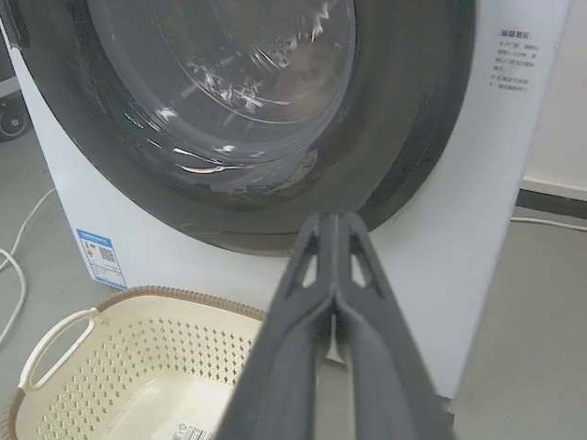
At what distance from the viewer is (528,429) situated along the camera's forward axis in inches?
23.29

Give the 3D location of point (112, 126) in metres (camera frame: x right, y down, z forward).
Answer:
(-0.208, -0.108, 0.535)

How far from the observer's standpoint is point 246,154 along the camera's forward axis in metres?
0.528

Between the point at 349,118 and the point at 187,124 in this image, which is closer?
the point at 349,118

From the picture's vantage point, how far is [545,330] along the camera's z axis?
0.715 metres

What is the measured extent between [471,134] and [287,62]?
0.649 feet

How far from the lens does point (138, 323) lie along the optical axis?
62.6 centimetres

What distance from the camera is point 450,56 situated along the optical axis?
313 millimetres

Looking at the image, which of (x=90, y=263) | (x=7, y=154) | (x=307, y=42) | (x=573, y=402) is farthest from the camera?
(x=7, y=154)

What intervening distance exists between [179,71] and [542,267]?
0.717 m

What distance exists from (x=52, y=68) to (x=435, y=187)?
0.439 metres

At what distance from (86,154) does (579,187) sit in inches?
35.60

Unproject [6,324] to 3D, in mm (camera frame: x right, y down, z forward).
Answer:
(-471, 171, 776)

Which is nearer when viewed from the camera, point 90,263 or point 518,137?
point 518,137

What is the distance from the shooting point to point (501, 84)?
0.352m

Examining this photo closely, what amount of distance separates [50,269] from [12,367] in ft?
0.724

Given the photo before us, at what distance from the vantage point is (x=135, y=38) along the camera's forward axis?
52.6 cm

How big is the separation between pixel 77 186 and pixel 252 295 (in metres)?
0.297

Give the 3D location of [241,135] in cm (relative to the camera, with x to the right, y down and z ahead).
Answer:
(-6.2, -10.0, 54.0)

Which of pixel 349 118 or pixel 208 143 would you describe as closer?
pixel 349 118

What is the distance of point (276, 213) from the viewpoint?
48.2 cm

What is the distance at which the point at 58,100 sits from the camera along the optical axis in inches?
21.27

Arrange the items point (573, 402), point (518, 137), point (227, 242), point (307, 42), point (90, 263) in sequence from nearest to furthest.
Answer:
point (518, 137)
point (307, 42)
point (227, 242)
point (573, 402)
point (90, 263)
